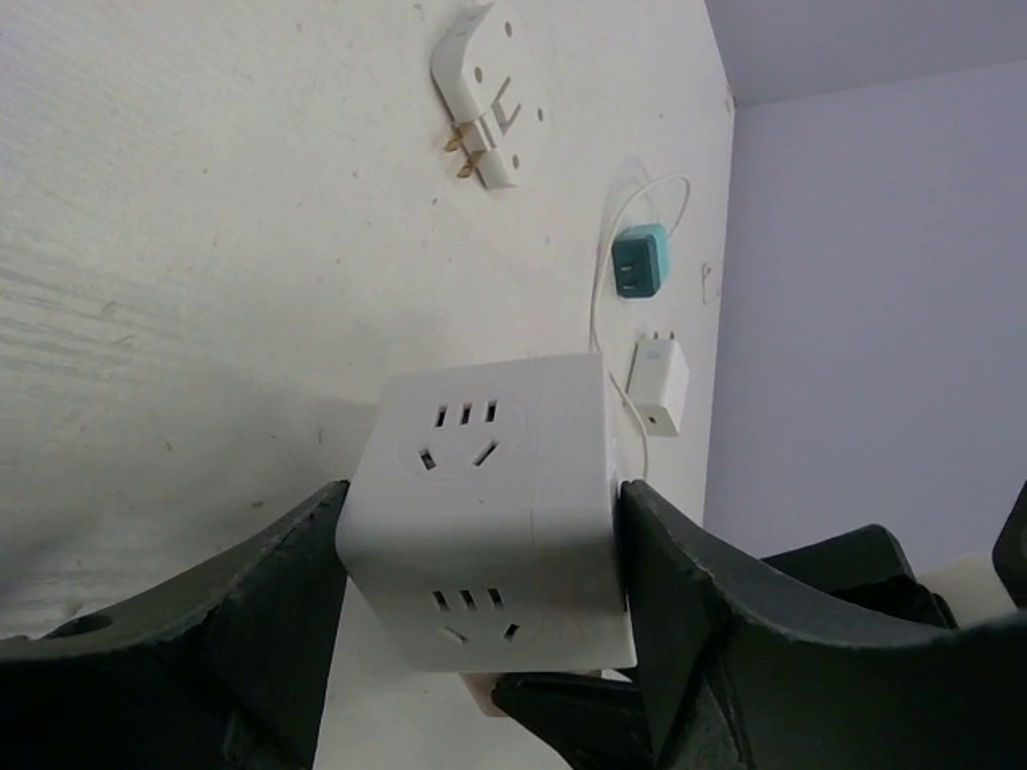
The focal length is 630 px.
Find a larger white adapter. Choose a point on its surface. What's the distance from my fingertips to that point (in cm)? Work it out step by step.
Where the fingertips would meet: at (489, 493), depth ≈ 14.8 cm
Larger white adapter: at (475, 546), depth ≈ 12.3 cm
Forward = object depth − fingertip depth = 12.3 − 14.8 = -2.5 cm
Right of the fingertips ≈ -0.1 cm
Down from the fingertips ≈ 0.6 cm
Straight-line distance = √(forward² + right² + down²) = √((-2.5)² + (-0.1)² + 0.6²) = 2.6 cm
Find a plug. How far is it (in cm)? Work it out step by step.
Location: (658, 385)
Edges: (651, 433), (664, 340)
Size in the image = √((664 − 651)² + (433 − 340)²) = 94 px
Physical size ≈ 7.2 cm
Depth = focal length × physical size / size in the image = 630 × 7.2 / 94 = 48.3 cm
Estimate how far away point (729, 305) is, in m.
0.799
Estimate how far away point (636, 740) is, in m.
0.172
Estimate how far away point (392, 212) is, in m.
0.225
